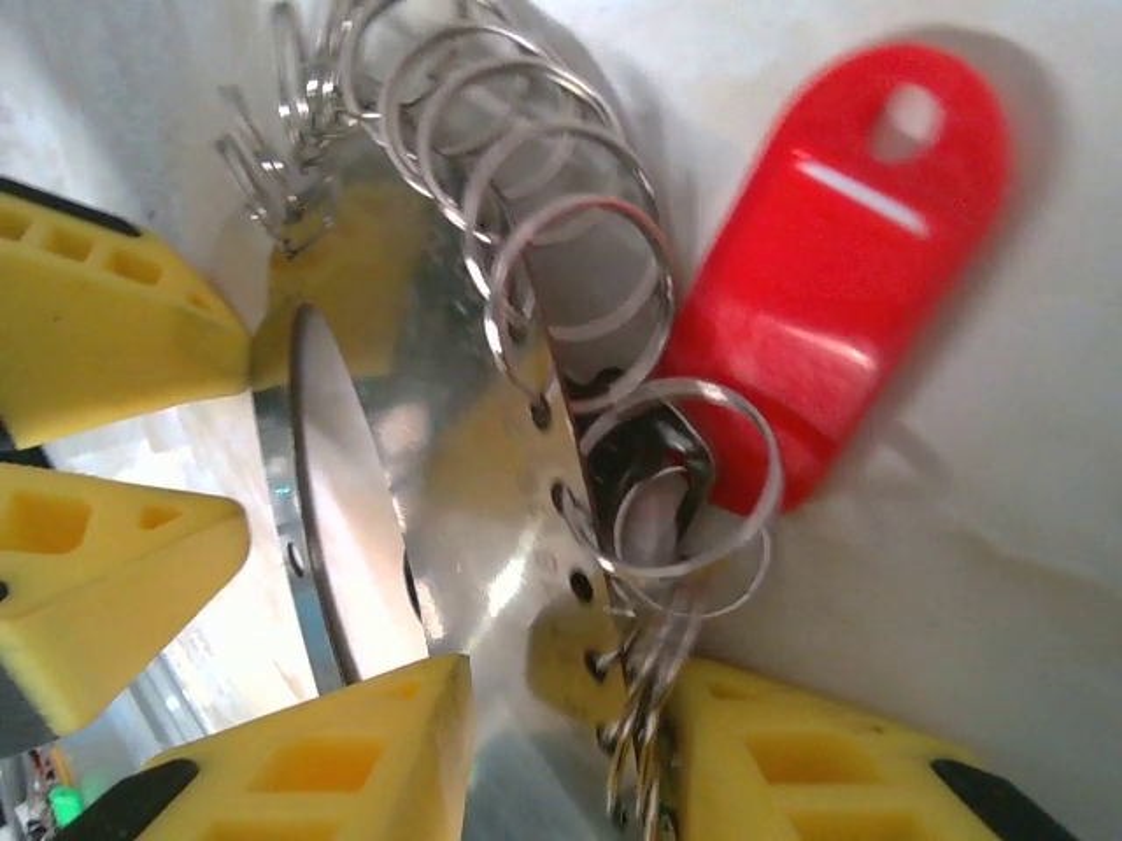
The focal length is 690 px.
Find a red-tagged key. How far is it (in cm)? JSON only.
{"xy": [844, 244], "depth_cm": 6.2}
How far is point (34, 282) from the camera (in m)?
0.132
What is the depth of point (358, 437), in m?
0.131
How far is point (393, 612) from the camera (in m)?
0.140
